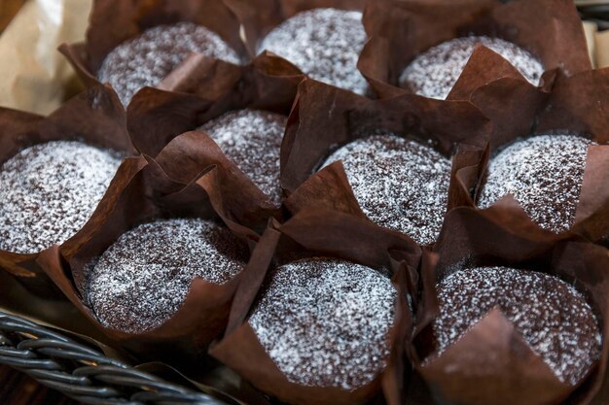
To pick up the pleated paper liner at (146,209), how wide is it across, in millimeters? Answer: 91 mm
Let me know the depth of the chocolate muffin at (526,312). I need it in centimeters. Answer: 44 cm
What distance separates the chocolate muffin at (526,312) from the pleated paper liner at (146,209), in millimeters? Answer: 183 mm
